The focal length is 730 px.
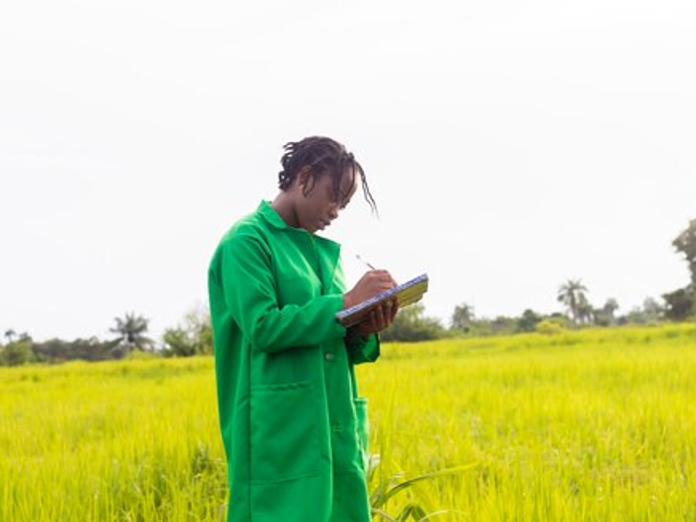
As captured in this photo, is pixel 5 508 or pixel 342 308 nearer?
pixel 342 308

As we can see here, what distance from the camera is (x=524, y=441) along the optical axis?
449cm

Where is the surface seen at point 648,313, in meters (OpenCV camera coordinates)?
(23.08, 4.05, 55.03)

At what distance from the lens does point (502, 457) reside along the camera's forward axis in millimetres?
4016

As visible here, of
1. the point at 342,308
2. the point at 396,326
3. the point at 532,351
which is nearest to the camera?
the point at 342,308

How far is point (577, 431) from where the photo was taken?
14.9ft

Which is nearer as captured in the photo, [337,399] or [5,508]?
[337,399]

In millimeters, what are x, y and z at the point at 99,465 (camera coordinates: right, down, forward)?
(-1312, 1082, 3860)

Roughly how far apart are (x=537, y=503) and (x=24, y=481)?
2.36m

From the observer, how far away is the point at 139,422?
5781mm

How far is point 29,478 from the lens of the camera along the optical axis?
11.7ft

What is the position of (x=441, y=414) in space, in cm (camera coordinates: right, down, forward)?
(71, 117, 548)

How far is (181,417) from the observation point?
5627 millimetres

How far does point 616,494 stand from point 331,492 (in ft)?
5.48

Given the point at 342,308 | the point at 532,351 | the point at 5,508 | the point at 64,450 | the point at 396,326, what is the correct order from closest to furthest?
the point at 342,308 < the point at 5,508 < the point at 64,450 < the point at 532,351 < the point at 396,326

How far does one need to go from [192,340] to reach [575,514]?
24960mm

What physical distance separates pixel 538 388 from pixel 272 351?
581 cm

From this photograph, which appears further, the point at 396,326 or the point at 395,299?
the point at 396,326

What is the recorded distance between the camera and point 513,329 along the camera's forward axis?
125ft

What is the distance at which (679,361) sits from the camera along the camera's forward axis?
29.3 ft

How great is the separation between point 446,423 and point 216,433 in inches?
60.3

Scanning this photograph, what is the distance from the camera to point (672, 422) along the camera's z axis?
466cm

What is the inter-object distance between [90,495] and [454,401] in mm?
3584
